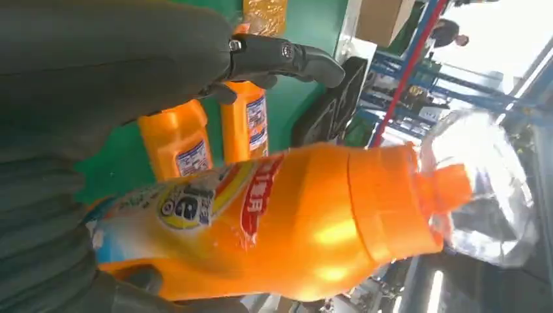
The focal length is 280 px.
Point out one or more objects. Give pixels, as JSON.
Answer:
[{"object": "bottle", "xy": [286, 227]}]

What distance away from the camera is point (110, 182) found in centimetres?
31.0

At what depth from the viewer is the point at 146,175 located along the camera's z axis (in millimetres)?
357

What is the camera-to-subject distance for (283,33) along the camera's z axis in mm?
523

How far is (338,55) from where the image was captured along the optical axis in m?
0.867

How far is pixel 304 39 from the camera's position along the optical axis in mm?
623

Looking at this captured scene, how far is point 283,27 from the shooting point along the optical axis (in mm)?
513
